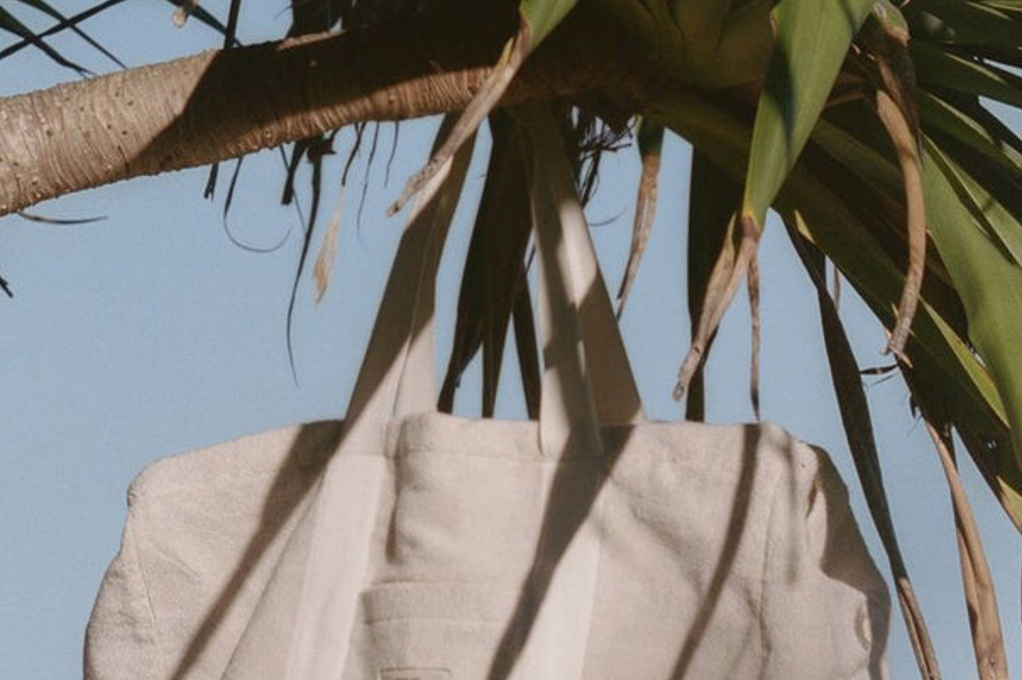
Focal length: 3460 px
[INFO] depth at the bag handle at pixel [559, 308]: 2.2 m
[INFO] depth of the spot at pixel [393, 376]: 2.2 m
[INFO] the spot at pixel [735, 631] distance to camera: 2.0 m
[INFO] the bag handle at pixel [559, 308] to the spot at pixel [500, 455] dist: 0.1 m
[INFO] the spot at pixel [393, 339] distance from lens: 2.2 m
